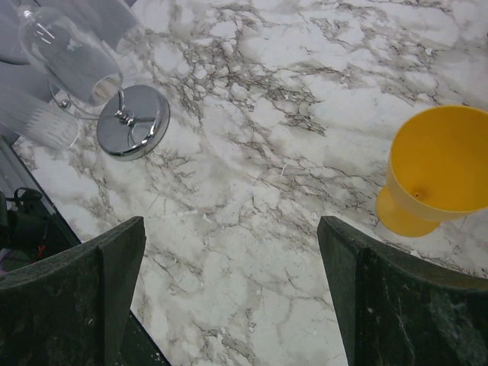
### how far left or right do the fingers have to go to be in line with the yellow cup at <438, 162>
right 17.6 centimeters

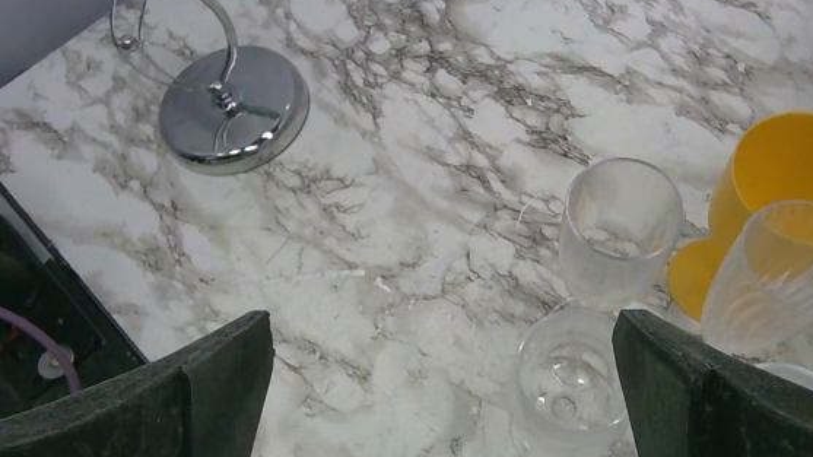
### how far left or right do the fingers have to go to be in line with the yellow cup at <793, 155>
right 19.7 centimeters

